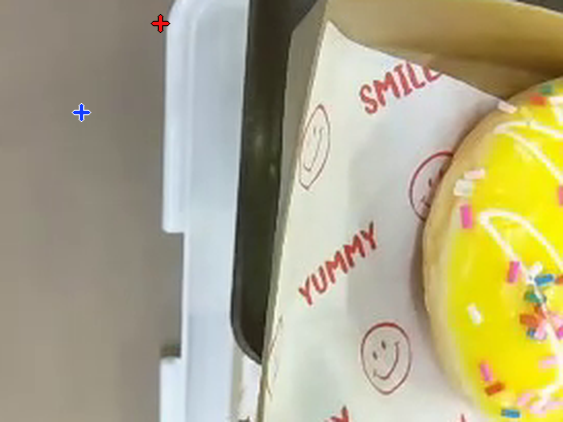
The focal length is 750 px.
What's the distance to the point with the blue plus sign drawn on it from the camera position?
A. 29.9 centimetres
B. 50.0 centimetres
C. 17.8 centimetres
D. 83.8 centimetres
B
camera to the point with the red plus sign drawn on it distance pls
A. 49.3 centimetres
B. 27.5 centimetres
A
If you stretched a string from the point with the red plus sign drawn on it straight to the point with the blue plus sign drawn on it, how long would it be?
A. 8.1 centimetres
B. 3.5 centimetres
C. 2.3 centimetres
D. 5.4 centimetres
A
